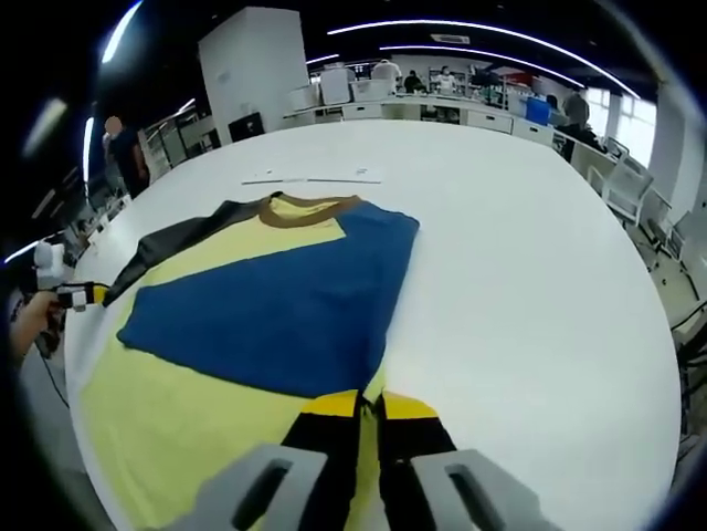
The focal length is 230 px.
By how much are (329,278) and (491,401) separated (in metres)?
0.137

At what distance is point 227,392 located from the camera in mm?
123

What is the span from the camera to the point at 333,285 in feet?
0.541

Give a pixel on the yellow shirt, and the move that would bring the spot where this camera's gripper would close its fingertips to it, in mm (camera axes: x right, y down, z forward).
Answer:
[188,409], offset (-140, 36, -14)

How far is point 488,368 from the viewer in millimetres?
123

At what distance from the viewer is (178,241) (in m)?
0.262

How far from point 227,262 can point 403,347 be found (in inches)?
7.55

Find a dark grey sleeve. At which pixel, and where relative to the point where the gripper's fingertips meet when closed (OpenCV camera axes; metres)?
(172,249), offset (-0.293, -0.106, 0.124)

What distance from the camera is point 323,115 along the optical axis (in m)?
2.983

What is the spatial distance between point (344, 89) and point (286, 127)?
3.180 ft

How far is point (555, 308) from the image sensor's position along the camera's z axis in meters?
0.142

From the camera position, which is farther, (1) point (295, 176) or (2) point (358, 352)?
(1) point (295, 176)

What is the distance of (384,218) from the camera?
21.5cm

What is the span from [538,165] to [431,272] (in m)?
0.470

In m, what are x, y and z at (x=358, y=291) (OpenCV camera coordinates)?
(-0.005, 0.005, 0.159)

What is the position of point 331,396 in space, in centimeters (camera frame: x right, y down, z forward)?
(-1.5, 5.1, 9.7)

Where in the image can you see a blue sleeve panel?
(276,292)

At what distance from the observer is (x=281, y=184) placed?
0.353 meters

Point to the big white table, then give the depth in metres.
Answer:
(530, 277), 0.166 metres

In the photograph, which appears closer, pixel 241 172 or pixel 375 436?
pixel 375 436

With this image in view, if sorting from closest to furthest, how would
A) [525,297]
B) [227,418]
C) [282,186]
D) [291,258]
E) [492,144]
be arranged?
[227,418] → [525,297] → [291,258] → [282,186] → [492,144]
